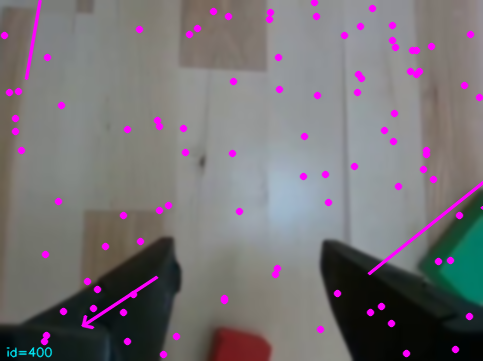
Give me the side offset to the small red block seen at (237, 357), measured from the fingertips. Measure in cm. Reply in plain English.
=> Roughly 0.3 cm to the left for the small red block seen at (237, 357).
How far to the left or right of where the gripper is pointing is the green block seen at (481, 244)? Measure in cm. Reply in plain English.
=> Should be 11.9 cm to the right.
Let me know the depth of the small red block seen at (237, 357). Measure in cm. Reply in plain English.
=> Maybe 15.0 cm.
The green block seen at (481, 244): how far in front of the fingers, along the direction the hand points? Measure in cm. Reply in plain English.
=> About 5.5 cm along the axis.
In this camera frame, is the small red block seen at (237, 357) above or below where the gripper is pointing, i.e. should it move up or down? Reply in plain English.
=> Down, toward the small red block seen at (237, 357).
